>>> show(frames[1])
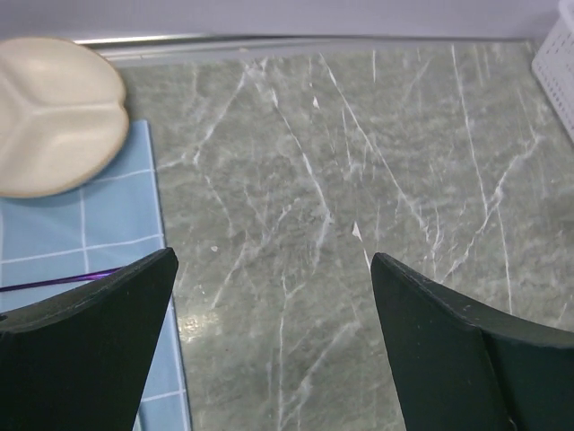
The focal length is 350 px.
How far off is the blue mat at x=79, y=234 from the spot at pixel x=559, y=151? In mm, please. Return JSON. {"estimate_mm": 695}
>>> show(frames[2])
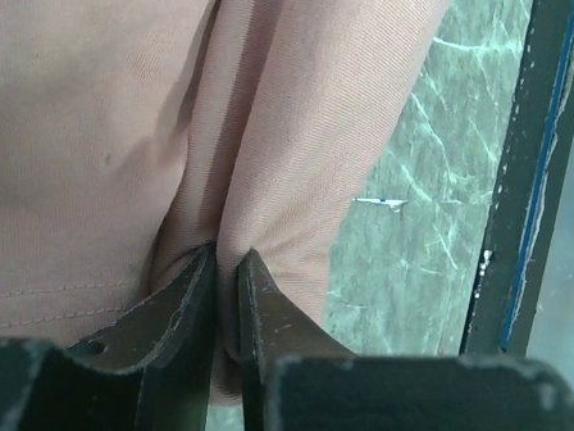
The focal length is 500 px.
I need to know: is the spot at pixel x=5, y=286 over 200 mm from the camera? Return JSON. {"estimate": false}
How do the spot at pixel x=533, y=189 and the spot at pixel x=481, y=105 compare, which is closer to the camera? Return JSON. {"estimate": "spot at pixel x=481, y=105"}
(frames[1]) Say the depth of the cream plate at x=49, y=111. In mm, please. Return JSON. {"estimate_mm": 399}
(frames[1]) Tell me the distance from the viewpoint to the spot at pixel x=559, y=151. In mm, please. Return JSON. {"estimate_mm": 552}
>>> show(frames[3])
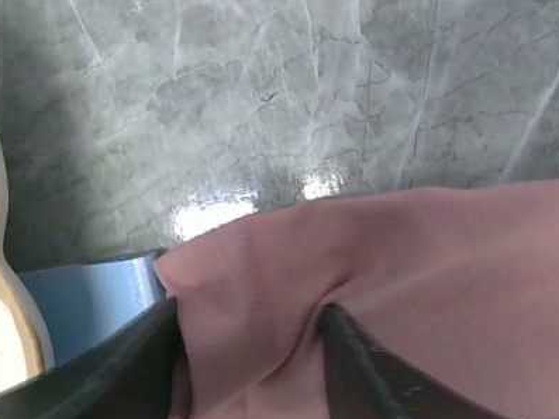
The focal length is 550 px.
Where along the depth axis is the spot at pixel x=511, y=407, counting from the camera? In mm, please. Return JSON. {"estimate_mm": 137}
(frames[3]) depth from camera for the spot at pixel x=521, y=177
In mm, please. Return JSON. {"estimate_mm": 141}
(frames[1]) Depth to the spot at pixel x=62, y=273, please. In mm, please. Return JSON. {"estimate_mm": 370}
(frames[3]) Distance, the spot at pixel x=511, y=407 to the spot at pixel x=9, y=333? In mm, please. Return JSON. {"estimate_mm": 134}
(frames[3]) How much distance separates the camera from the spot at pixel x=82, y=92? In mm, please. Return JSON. {"estimate_mm": 159}
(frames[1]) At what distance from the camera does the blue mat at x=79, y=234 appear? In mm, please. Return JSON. {"estimate_mm": 386}
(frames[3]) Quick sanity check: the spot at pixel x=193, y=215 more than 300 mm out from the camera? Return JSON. {"estimate": false}
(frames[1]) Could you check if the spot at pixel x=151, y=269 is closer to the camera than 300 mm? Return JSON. {"estimate": true}
